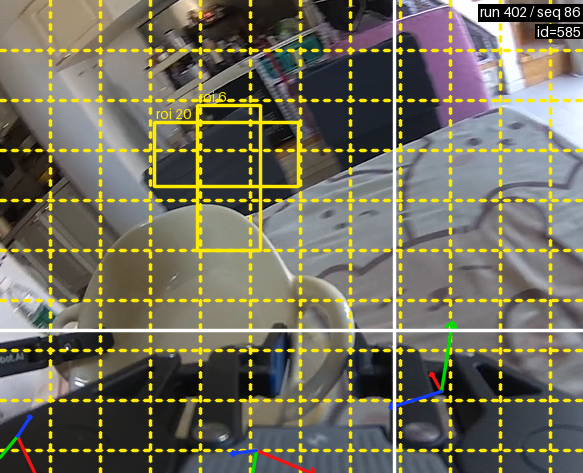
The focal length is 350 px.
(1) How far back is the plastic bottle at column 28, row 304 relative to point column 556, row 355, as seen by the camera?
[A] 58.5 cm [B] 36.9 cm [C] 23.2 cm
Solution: B
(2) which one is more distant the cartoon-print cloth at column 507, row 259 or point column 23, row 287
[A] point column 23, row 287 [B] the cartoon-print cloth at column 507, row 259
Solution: A
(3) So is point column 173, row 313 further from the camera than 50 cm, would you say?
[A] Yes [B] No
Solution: B
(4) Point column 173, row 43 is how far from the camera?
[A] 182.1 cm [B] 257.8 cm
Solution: A
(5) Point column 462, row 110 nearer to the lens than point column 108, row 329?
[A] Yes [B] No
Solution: B
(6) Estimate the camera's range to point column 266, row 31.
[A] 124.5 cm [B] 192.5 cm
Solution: B
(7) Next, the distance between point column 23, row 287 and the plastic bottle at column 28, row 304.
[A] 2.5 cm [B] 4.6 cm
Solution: B
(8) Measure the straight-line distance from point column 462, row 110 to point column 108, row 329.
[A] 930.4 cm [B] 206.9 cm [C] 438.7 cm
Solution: B
